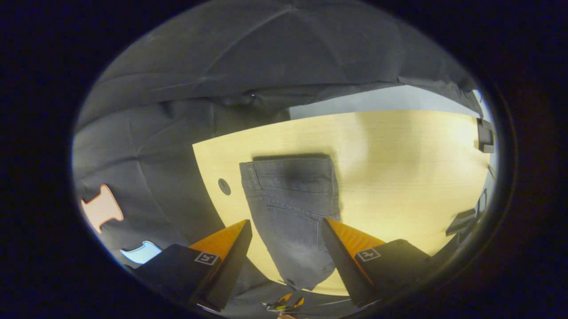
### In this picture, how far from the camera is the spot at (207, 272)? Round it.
5 centimetres

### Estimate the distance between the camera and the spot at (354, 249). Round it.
8 centimetres

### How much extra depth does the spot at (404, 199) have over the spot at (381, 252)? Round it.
6 centimetres

